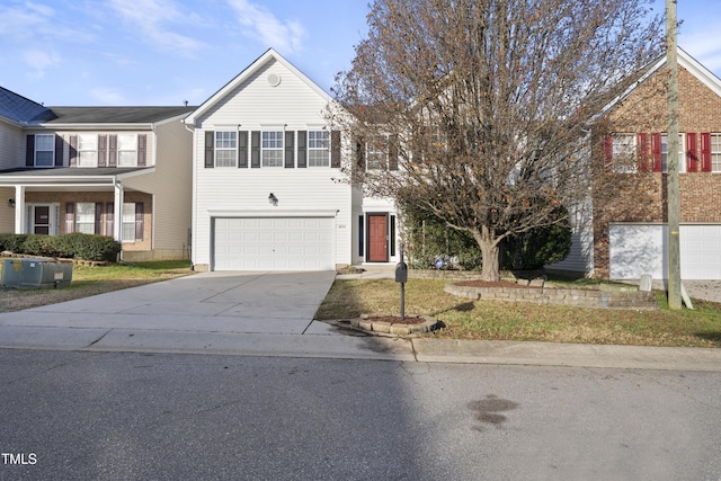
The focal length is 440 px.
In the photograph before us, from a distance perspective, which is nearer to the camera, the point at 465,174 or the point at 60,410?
the point at 60,410

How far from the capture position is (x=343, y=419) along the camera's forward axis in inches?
150

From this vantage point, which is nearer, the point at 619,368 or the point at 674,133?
the point at 619,368

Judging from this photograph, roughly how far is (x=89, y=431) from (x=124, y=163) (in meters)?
19.8

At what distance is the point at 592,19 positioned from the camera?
8836mm

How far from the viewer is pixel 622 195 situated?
991 cm

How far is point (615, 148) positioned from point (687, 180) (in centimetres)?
665

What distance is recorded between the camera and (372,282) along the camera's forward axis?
1311cm

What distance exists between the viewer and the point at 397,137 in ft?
33.8

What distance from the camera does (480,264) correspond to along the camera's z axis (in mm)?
14453

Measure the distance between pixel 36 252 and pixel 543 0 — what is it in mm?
18647

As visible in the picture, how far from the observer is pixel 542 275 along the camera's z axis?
14766 mm

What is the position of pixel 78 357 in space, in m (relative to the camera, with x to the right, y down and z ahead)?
(-3.69, 1.53, 5.70)

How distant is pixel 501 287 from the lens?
33.3ft

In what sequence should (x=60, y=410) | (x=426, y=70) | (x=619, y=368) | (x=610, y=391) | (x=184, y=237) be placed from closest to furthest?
(x=60, y=410), (x=610, y=391), (x=619, y=368), (x=426, y=70), (x=184, y=237)

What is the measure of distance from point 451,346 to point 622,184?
20.8 feet

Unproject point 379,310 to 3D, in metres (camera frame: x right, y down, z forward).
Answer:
(0.37, 1.39, 8.66)

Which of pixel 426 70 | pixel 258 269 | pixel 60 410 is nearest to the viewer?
pixel 60 410

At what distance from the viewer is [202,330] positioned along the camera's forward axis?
274 inches

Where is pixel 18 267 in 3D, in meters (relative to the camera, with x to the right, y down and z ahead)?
(-8.74, 0.69, 11.13)

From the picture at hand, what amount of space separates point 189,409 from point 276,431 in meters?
0.98

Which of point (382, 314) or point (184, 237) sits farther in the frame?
point (184, 237)

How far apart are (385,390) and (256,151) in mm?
14421
